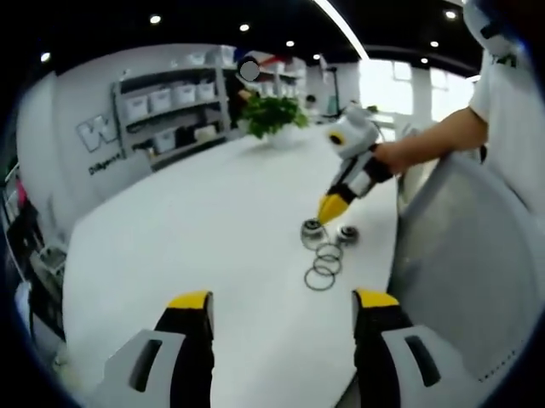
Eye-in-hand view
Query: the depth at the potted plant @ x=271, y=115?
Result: 0.788 metres
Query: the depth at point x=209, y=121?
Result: 2.593 metres
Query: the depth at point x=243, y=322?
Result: 0.195 metres
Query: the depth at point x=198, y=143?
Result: 2.136 metres
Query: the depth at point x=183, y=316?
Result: 0.072 metres
